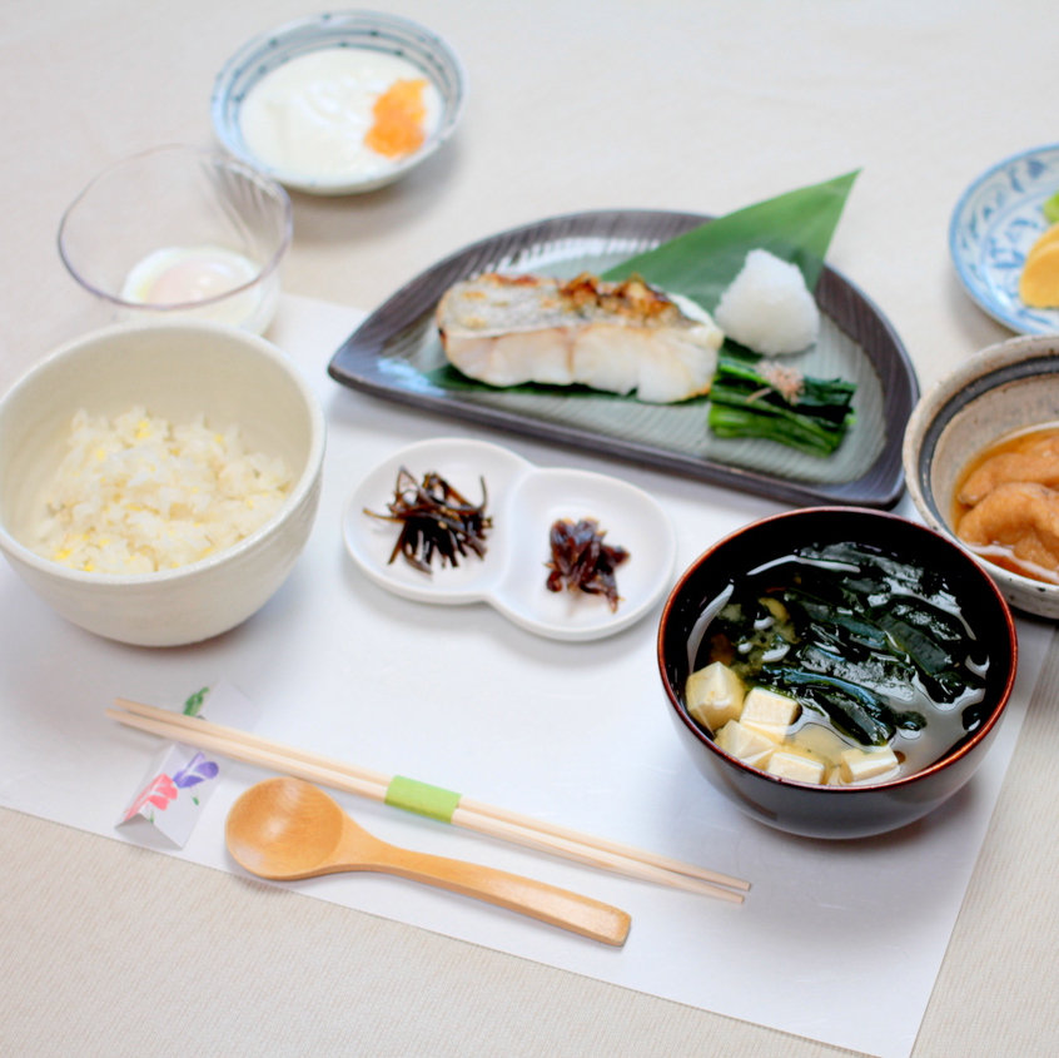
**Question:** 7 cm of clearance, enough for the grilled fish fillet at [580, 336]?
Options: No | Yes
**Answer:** Yes

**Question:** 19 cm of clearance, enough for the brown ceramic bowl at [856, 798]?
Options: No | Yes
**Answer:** Yes

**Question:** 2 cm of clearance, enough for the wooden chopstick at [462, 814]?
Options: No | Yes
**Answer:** Yes

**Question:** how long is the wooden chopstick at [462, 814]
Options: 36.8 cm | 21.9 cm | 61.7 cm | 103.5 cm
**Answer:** 21.9 cm

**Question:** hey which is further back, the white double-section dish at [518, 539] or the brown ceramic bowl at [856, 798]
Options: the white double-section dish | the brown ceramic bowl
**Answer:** the white double-section dish

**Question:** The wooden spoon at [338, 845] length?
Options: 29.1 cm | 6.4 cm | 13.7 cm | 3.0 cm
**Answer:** 13.7 cm

